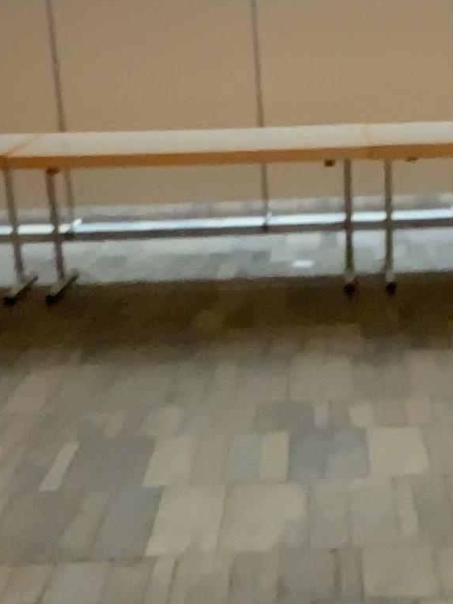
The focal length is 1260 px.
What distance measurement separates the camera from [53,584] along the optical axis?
10.9 ft

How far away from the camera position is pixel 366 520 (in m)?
3.60

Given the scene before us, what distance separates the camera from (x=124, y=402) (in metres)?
4.80

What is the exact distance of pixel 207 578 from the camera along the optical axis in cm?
330
